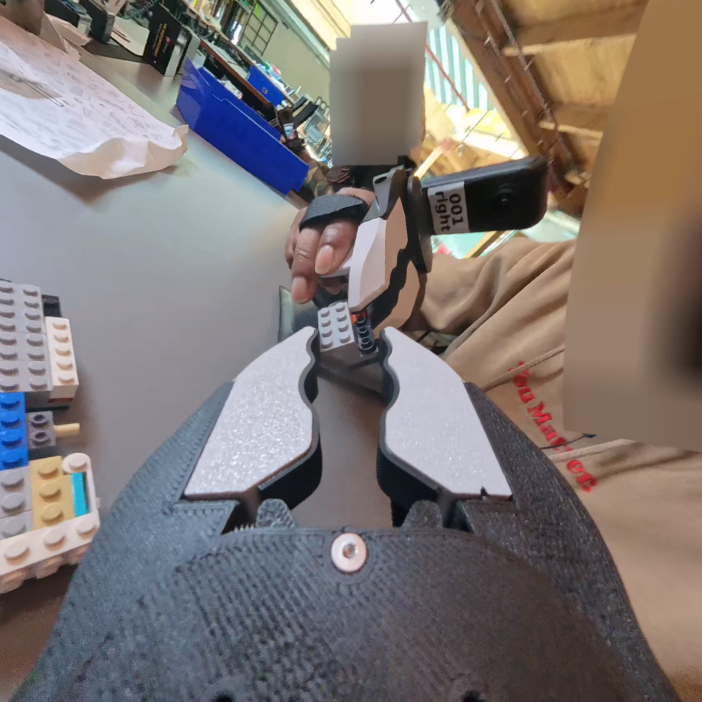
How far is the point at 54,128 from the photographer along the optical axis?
10.41 inches

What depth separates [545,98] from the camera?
4.553m

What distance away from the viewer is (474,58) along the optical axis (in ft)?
13.567

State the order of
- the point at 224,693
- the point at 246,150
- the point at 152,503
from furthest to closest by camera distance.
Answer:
1. the point at 246,150
2. the point at 152,503
3. the point at 224,693

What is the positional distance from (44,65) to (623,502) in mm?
688

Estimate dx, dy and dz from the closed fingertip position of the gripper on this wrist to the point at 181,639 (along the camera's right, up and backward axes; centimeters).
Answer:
(-2.3, -4.9, 10.4)

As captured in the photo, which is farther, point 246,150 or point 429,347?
point 246,150

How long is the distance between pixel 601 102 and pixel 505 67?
1.389 meters

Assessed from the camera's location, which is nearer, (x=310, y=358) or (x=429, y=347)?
(x=310, y=358)

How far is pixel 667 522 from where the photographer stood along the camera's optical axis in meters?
0.190

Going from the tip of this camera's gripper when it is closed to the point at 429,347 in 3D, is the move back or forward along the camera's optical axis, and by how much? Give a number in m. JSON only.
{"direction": "forward", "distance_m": 0.291}

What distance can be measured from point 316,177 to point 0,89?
0.832 meters

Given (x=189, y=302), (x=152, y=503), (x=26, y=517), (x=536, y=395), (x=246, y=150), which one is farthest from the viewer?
(x=246, y=150)

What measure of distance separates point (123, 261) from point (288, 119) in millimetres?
1254

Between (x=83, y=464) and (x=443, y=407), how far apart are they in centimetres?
13.4

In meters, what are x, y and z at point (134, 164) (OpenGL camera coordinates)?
(-0.225, 0.194, -0.306)

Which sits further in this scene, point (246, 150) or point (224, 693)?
point (246, 150)

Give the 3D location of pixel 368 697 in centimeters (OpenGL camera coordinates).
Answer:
(0.2, -4.3, -3.6)

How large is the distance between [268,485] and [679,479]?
0.274 m

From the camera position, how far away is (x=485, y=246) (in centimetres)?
439.8

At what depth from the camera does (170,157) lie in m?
0.369

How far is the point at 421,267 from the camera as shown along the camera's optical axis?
0.227 meters

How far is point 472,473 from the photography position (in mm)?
67

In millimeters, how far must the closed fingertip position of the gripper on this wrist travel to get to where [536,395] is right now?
219

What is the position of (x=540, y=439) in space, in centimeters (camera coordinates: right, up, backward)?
(16.5, -7.7, -25.7)

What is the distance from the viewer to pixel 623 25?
281.1 cm

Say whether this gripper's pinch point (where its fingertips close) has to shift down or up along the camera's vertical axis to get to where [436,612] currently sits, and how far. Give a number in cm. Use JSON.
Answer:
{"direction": "down", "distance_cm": 4.7}
